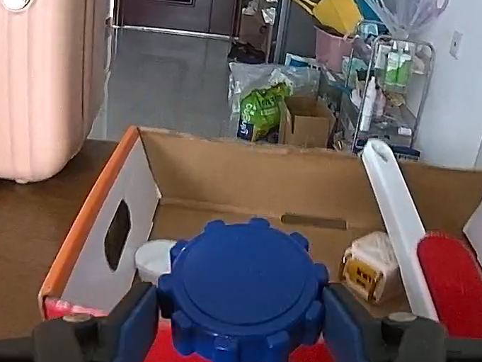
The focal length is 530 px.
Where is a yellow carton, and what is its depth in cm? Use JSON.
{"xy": [369, 265], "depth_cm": 36.1}
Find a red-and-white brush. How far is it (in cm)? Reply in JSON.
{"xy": [415, 239], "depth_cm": 35.2}
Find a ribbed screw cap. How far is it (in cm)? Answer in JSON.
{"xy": [243, 293], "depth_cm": 14.7}
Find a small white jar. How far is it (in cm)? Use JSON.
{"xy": [151, 258], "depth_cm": 36.0}
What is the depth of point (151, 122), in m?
2.747
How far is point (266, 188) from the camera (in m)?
0.452
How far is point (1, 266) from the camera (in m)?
0.349
